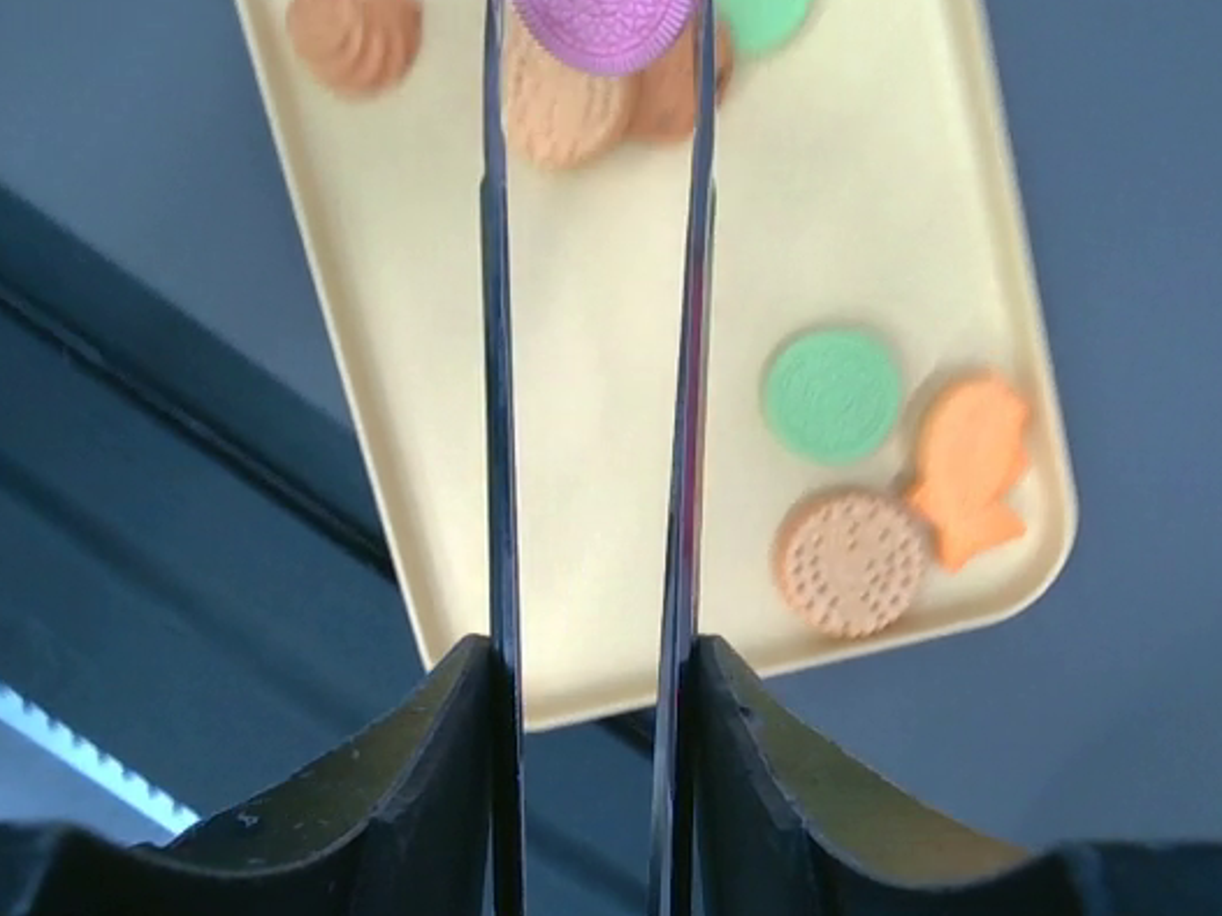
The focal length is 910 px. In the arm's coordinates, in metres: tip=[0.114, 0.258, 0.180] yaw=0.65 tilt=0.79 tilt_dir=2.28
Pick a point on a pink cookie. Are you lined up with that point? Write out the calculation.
Pink cookie: at (606, 22)
Where the gripper would land, going straight down: (630, 548)
Error right in the image ≈ -0.001 m
Error up in the image ≈ 0.119 m
Image right, in the arm's axes = (cos(yaw), sin(yaw)) = (cos(0.65), sin(0.65)) = (0.796, 0.605)
Image up, in the arm's axes = (-sin(yaw), cos(yaw)) = (-0.605, 0.796)
Move = error right × image right + error up × image up = -0.001 × (0.796, 0.605) + 0.119 × (-0.605, 0.796) = (-0.073, 0.094) m
Goal = tip + move = (0.114, 0.258) + (-0.073, 0.094) = (0.041, 0.352) m
Distance to move = √((-0.073)² + 0.094²) = 0.119 m
Lined up (within 0.02 m)? 0.119 ≥ 0.02, so no
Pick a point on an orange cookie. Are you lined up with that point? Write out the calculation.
Orange cookie: at (847, 550)
Where the gripper would land, going straight down: (630, 548)
Error right in the image ≈ 0.072 m
Error up in the image ≈ 0.001 m
Image right, in the arm's axes = (cos(yaw), sin(yaw)) = (cos(0.65), sin(0.65)) = (0.796, 0.605)
Image up, in the arm's axes = (-sin(yaw), cos(yaw)) = (-0.605, 0.796)
Move = error right × image right + error up × image up = 0.072 × (0.796, 0.605) + 0.001 × (-0.605, 0.796) = (0.057, 0.044) m
Goal = tip + move = (0.114, 0.258) + (0.057, 0.044) = (0.171, 0.302) m
Distance to move = √(0.057² + 0.044²) = 0.072 m
Lined up (within 0.02 m)? 0.072 ≥ 0.02, so no
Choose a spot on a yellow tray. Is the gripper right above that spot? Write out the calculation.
Yellow tray: at (868, 207)
Where the gripper would land, going straight down: (630, 548)
Error right in the image ≈ 0.078 m
Error up in the image ≈ 0.112 m
Image right, in the arm's axes = (cos(yaw), sin(yaw)) = (cos(0.65), sin(0.65)) = (0.796, 0.605)
Image up, in the arm's axes = (-sin(yaw), cos(yaw)) = (-0.605, 0.796)
Move = error right × image right + error up × image up = 0.078 × (0.796, 0.605) + 0.112 × (-0.605, 0.796) = (-0.006, 0.136) m
Goal = tip + move = (0.114, 0.258) + (-0.006, 0.136) = (0.108, 0.394) m
Distance to move = √((-0.006)² + 0.136²) = 0.136 m
Lined up (within 0.02 m)? 0.136 ≥ 0.02, so no
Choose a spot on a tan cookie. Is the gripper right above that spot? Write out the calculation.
Tan cookie: at (564, 114)
Where the gripper would land, going straight down: (630, 548)
Error right in the image ≈ -0.019 m
Error up in the image ≈ 0.135 m
Image right, in the arm's axes = (cos(yaw), sin(yaw)) = (cos(0.65), sin(0.65)) = (0.796, 0.605)
Image up, in the arm's axes = (-sin(yaw), cos(yaw)) = (-0.605, 0.796)
Move = error right × image right + error up × image up = -0.019 × (0.796, 0.605) + 0.135 × (-0.605, 0.796) = (-0.097, 0.096) m
Goal = tip + move = (0.114, 0.258) + (-0.097, 0.096) = (0.017, 0.354) m
Distance to move = √((-0.097)² + 0.096²) = 0.136 m
Lined up (within 0.02 m)? 0.136 ≥ 0.02, so no
